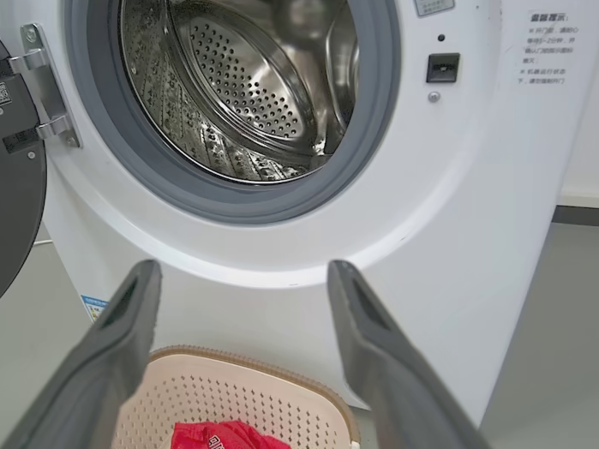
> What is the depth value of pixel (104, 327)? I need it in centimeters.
8.1 centimeters, roughly.
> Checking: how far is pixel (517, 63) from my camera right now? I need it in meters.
Around 0.326 meters.
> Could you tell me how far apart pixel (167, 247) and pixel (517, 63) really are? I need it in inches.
Around 16.6 inches, point to point.
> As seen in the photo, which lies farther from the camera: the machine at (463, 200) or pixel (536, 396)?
Pixel (536, 396) is deeper.
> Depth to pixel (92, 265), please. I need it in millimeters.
Roughly 598 millimeters.
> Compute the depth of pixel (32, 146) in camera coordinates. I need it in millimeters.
Roughly 452 millimeters.
